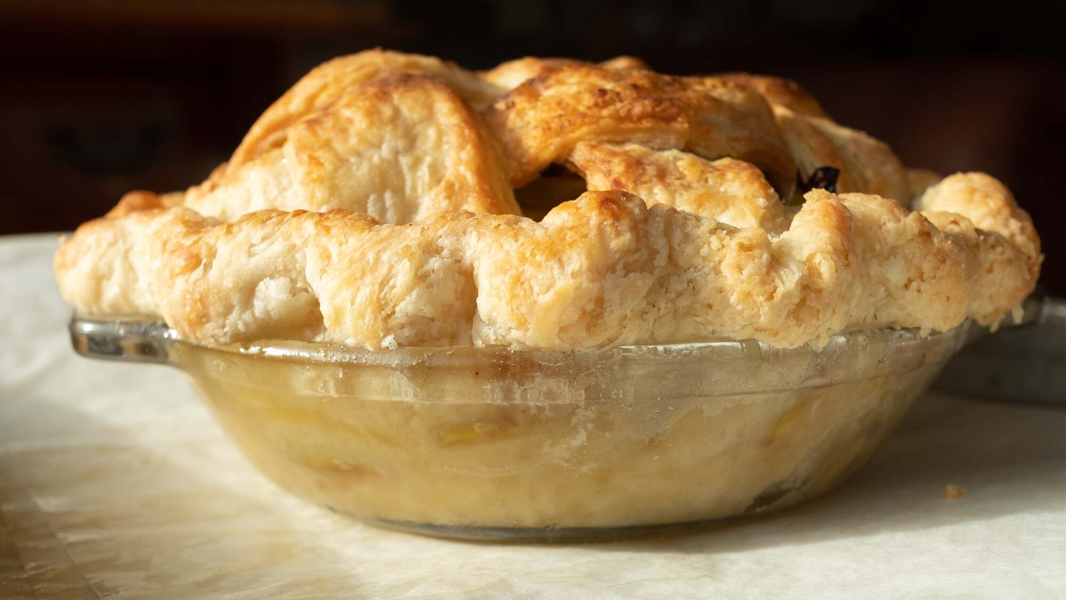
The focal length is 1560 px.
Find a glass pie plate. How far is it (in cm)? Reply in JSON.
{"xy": [550, 424], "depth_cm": 40.5}
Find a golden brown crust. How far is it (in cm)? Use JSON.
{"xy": [540, 271], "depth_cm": 38.0}
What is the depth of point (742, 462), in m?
0.424
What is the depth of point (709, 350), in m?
0.394
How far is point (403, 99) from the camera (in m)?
0.456
